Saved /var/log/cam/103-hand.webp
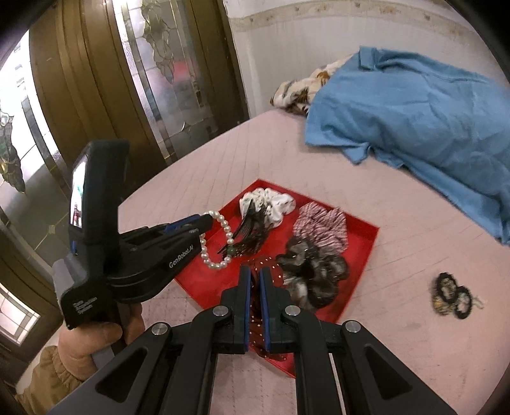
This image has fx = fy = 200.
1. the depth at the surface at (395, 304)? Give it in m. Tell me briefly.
0.197 m, roughly.
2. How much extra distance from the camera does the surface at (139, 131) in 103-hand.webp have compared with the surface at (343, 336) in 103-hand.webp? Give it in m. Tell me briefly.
Just about 0.645 m.
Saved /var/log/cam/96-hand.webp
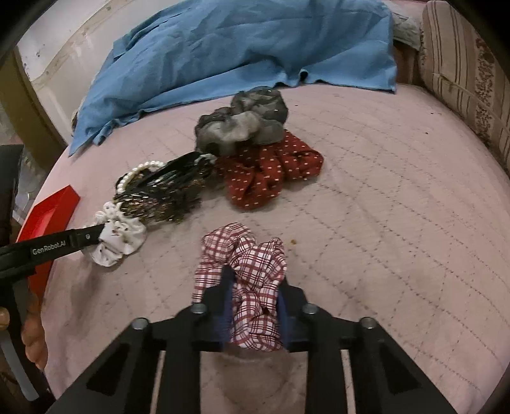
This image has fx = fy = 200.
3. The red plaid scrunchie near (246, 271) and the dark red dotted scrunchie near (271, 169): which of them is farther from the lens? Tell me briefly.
The dark red dotted scrunchie is further.
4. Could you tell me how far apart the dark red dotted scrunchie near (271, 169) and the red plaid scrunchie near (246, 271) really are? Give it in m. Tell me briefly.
Estimated: 0.086 m.
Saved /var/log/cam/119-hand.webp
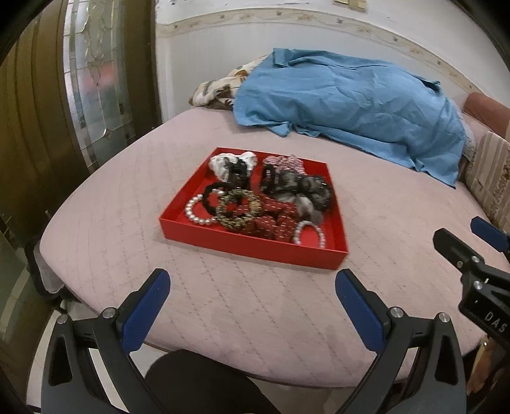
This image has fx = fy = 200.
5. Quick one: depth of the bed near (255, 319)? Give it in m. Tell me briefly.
Estimated at 0.184 m.
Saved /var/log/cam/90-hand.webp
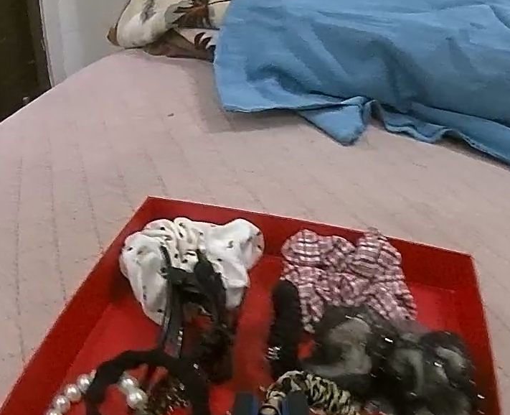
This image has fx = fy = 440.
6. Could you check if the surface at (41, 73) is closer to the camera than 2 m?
Yes
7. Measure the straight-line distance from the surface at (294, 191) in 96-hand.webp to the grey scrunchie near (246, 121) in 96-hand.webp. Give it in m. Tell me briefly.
They're about 0.074 m apart.
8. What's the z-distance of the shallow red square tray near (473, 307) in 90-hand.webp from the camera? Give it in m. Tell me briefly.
About 0.247 m.
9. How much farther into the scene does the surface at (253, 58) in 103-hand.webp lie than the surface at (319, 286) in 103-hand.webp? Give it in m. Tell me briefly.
0.657 m behind.
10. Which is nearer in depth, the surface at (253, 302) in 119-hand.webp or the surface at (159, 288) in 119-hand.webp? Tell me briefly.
The surface at (159, 288) in 119-hand.webp, I think.
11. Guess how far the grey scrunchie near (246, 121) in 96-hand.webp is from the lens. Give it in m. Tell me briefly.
I'd say 0.150 m.
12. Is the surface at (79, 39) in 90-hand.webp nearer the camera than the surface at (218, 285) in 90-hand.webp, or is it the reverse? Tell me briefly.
The surface at (218, 285) in 90-hand.webp sits closer.
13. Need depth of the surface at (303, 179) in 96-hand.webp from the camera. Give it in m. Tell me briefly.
The surface at (303, 179) in 96-hand.webp sits about 0.169 m away.
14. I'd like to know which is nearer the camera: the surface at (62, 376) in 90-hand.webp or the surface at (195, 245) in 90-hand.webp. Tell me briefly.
The surface at (62, 376) in 90-hand.webp, I think.
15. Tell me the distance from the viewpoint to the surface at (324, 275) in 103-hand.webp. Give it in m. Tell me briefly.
Somewhere near 0.195 m.
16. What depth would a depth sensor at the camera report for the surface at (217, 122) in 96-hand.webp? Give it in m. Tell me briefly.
It's about 0.156 m away.
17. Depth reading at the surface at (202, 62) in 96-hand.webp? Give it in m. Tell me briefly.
0.349 m.
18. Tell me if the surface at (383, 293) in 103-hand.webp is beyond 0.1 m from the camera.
Yes
